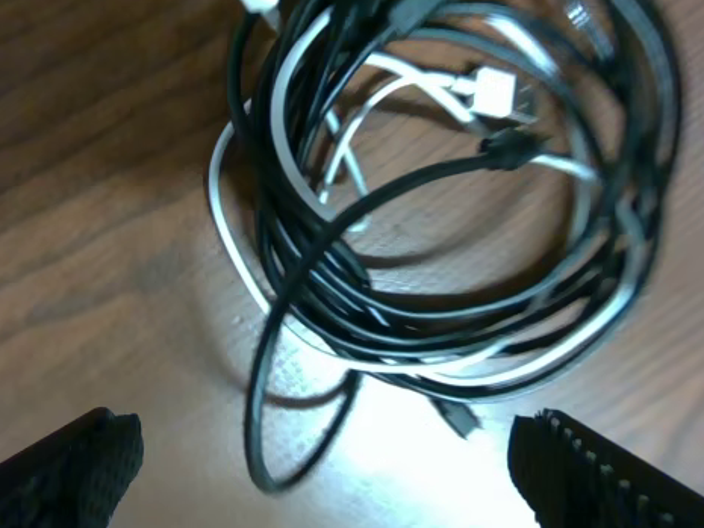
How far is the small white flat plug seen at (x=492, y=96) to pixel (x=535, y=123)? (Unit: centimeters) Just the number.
2.6
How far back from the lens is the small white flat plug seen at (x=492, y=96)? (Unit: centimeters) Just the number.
16.5
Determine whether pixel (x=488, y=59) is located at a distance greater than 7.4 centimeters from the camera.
Yes.
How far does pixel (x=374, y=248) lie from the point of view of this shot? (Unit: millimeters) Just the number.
175
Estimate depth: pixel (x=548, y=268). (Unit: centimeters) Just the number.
19.7
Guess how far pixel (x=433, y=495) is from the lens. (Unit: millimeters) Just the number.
207
